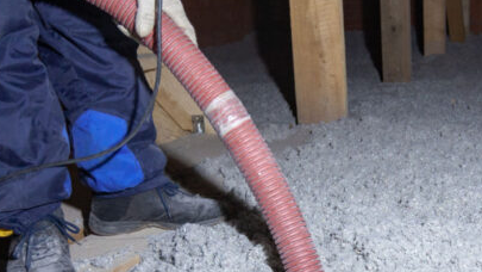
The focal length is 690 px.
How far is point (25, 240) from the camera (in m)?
1.265
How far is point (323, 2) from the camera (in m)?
2.180
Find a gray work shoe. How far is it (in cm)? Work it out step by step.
Position in the image: (151, 210)
Opposite edges: (89, 216), (220, 205)
Span in pixels = √((220 - 89)² + (216 - 205)²) = 131 px
Actual span ≈ 28.3 cm
Distance = focal length × actual span / span in pixels = 690 × 28.3 / 131 = 149.1 cm
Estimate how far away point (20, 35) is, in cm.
128.7
